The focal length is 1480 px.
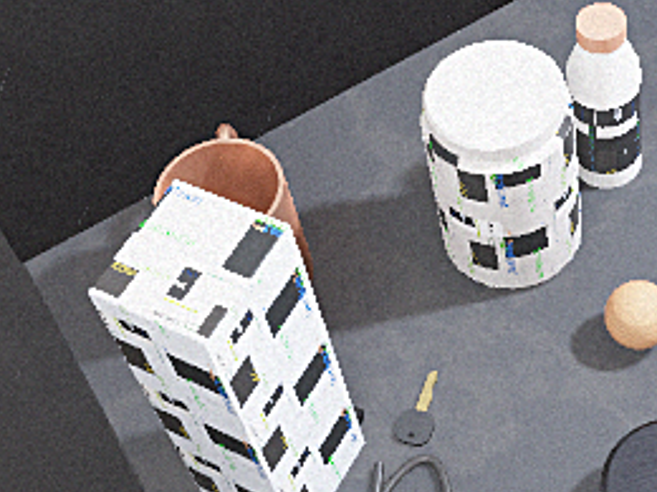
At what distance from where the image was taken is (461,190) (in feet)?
2.812

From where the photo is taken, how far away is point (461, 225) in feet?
2.924

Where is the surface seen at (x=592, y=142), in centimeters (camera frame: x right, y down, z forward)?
(16.8, -6.6, 93.1)

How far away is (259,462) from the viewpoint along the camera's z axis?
777 millimetres

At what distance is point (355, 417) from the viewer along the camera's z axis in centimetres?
86.4

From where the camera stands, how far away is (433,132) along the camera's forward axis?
84.2 centimetres

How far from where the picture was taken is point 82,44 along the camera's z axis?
3.922 feet

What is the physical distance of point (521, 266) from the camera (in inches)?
35.74

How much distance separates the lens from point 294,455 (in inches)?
31.80

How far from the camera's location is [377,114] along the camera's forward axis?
1.038 meters
